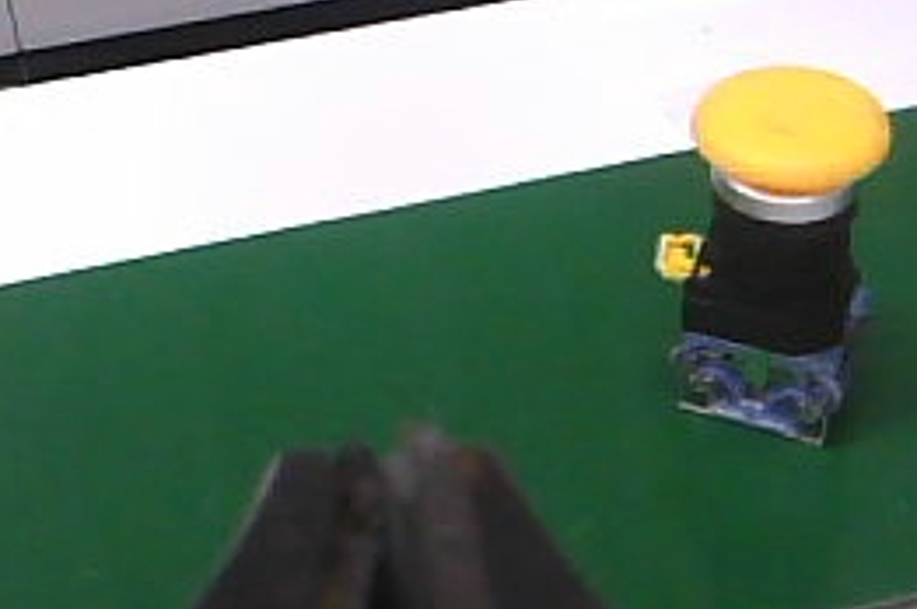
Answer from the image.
Would the yellow button need to be nudged right or left to be horizontally centred in the image?
[A] left
[B] right
Answer: [A]
Quick check: is the yellow button more than 2 cm wide?
[A] No
[B] Yes
Answer: [B]
